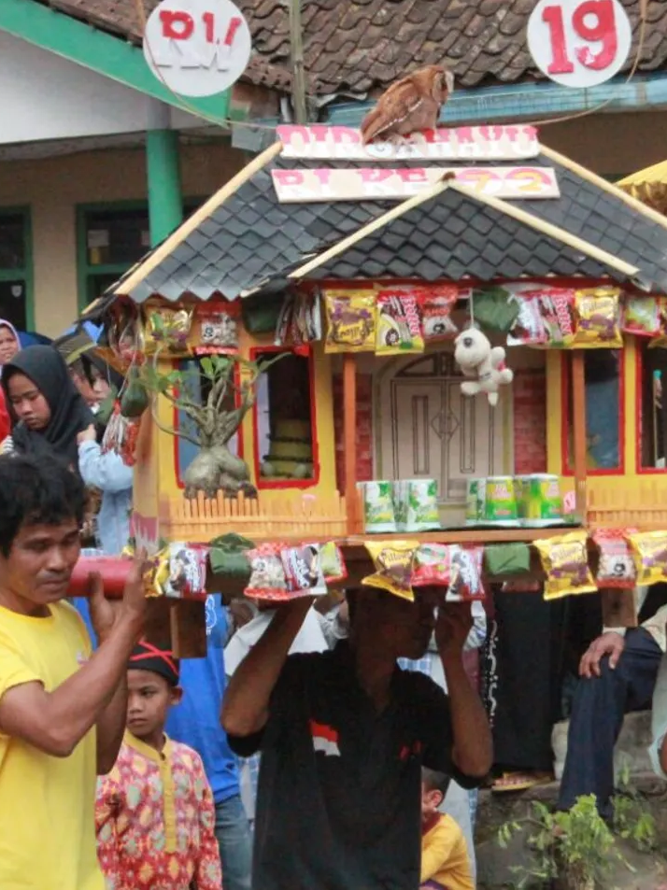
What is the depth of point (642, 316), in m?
4.219
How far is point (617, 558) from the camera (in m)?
4.023
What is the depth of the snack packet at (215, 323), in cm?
411.3
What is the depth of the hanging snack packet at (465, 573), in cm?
394.7
